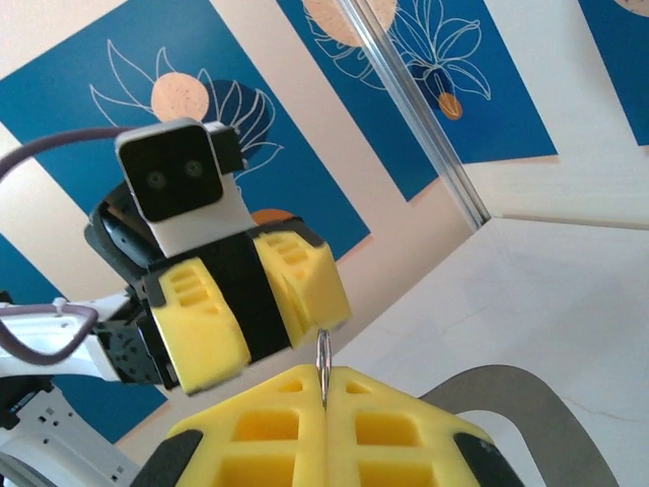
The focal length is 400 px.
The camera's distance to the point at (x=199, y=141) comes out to 0.192 meters.
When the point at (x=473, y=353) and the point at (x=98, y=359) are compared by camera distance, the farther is the point at (x=473, y=353).
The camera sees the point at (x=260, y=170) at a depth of 0.784 meters.
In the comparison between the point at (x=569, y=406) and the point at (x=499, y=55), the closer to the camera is the point at (x=569, y=406).
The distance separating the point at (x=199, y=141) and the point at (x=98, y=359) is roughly 0.217 meters.
